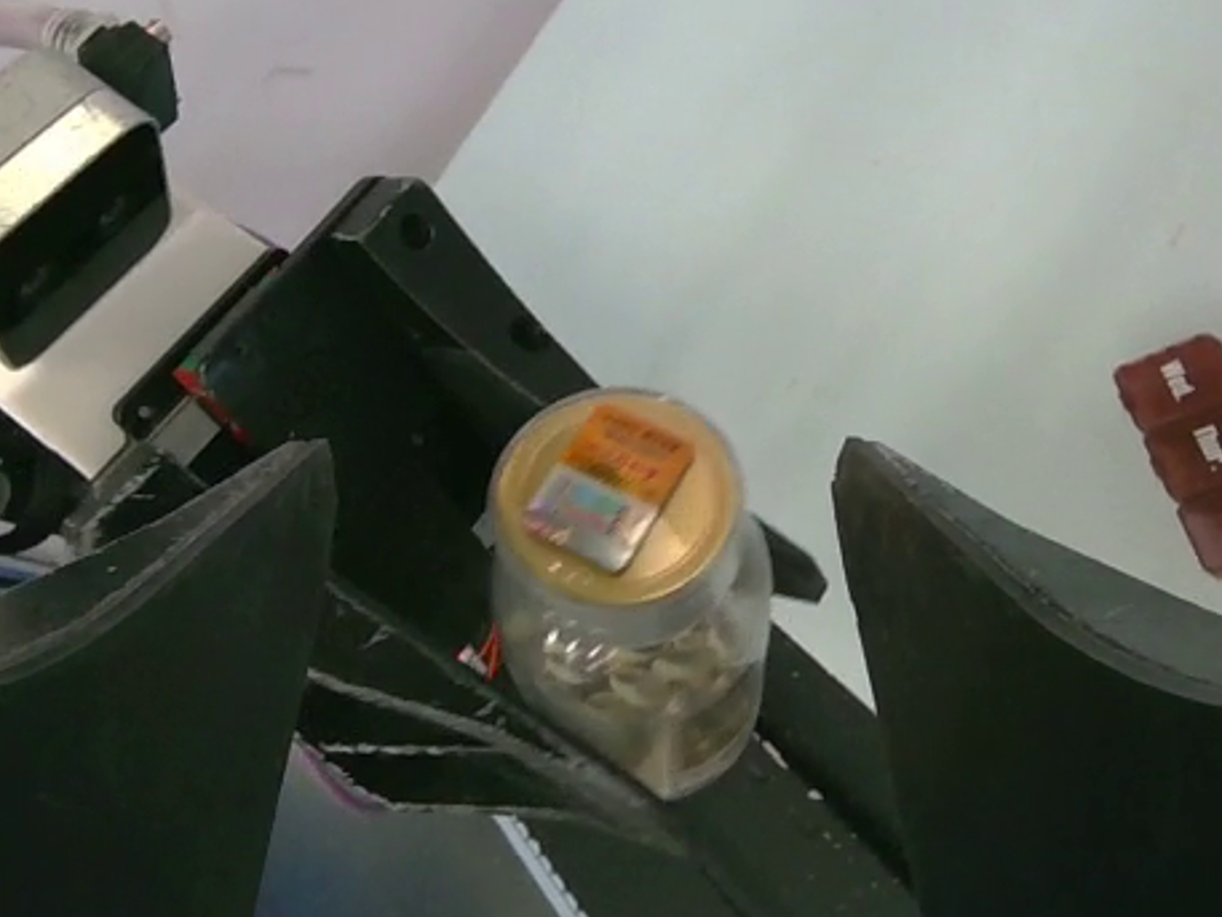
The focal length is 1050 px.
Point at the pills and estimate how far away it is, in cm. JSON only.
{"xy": [629, 688], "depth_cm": 17.9}
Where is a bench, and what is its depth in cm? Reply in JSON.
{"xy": [1006, 52], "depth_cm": 51.8}
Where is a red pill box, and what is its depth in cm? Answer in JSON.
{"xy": [1217, 458], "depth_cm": 37.4}
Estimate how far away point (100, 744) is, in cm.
8.0
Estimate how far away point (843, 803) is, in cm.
43.3
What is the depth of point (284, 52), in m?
0.722
